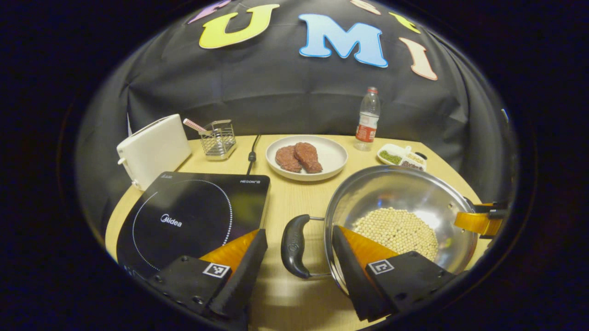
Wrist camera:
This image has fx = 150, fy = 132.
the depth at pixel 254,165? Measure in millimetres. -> About 374 millimetres.
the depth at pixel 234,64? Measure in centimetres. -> About 36.2 centimetres.
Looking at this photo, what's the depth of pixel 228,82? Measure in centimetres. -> About 40.6 centimetres.
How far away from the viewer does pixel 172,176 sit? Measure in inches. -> About 9.6 inches.
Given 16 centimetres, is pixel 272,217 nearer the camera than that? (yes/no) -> No.
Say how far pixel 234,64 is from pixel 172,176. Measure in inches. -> About 17.9 inches.
